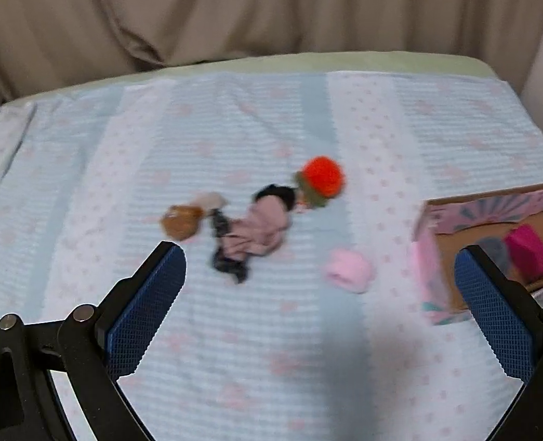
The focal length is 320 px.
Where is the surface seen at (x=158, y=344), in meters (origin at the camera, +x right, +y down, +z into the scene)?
(-0.167, 0.185, 0.421)

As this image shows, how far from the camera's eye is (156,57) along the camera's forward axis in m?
0.809

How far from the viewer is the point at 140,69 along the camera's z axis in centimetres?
85.4

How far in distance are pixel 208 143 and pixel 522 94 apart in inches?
39.47

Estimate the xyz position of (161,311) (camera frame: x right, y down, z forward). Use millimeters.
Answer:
(-36, 30, 97)

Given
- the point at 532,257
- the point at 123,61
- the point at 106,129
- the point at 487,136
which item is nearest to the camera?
the point at 532,257

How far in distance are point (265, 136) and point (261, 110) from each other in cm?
8.4

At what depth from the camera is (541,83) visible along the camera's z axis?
650mm

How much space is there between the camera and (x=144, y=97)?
74.1 centimetres

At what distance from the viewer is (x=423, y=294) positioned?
41.4cm

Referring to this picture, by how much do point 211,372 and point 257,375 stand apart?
0.063m

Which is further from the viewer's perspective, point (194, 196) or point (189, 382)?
point (194, 196)

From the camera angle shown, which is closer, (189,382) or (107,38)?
(189,382)

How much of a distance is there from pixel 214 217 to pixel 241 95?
338 mm

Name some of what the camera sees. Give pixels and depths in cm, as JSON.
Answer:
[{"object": "small pink roll", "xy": [348, 276], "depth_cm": 43.8}, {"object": "cardboard box", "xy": [441, 302], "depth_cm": 35.7}, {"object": "orange pompom", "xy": [324, 175], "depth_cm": 51.2}, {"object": "magenta pouch", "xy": [529, 255], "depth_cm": 37.6}]

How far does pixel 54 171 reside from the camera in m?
0.629

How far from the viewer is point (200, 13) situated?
0.710 m

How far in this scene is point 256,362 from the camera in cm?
40.1
